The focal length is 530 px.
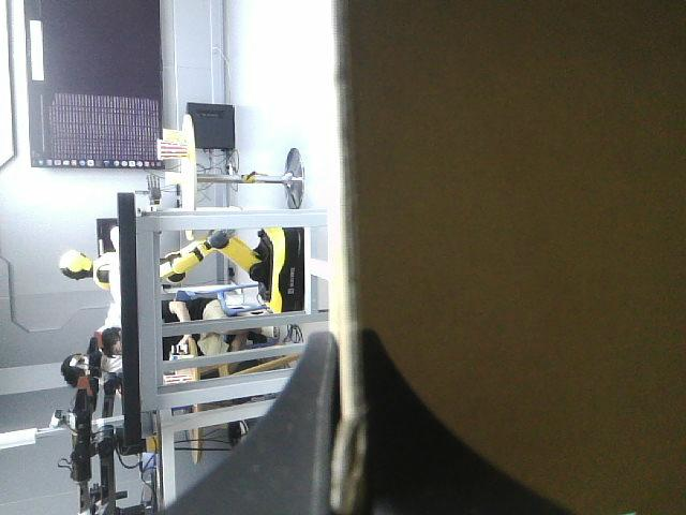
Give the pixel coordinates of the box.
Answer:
(515, 215)

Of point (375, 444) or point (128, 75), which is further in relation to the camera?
point (128, 75)

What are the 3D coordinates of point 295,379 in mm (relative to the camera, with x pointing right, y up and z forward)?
(-8, -26, 94)

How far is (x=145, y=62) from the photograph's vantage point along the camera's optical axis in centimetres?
596.8

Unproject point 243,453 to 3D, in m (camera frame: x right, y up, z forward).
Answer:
(-0.013, -0.030, 0.072)

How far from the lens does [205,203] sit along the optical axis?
628.3 cm

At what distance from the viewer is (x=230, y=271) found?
5.984 m

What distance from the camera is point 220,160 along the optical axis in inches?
246.57

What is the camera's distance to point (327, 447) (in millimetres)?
74

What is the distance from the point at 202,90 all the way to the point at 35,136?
5.942 feet

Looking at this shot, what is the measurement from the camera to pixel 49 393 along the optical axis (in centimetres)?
549.2

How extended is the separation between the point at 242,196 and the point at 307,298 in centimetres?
224.5

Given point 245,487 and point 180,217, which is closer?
point 245,487

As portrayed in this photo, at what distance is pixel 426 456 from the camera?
0.231 ft

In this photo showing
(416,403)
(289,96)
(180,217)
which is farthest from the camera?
(289,96)

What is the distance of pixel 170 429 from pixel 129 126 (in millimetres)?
4638

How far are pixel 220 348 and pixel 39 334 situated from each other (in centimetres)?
229.4

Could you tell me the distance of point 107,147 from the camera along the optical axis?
598.2 centimetres
